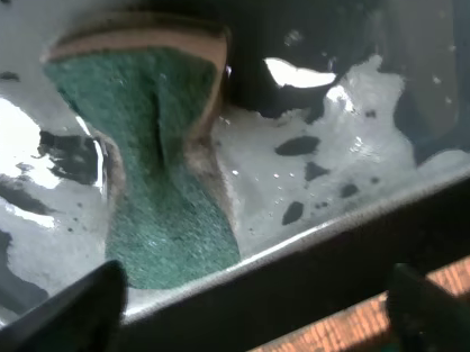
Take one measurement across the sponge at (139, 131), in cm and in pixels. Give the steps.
True size ≈ 9.3 cm
Edges: (133, 17), (149, 288)
Size in the image = sqrt((149 - 133)^2 + (288 - 17)^2) = 271 px
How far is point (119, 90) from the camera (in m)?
0.093
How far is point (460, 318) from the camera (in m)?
0.065
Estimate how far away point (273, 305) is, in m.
0.165
